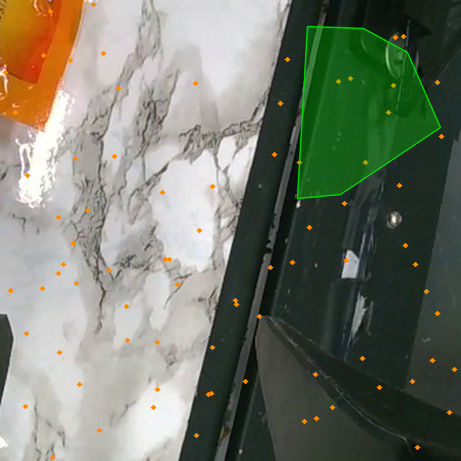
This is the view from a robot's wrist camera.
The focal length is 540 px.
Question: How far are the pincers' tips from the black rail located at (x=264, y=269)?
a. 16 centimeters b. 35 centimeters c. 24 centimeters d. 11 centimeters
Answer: a

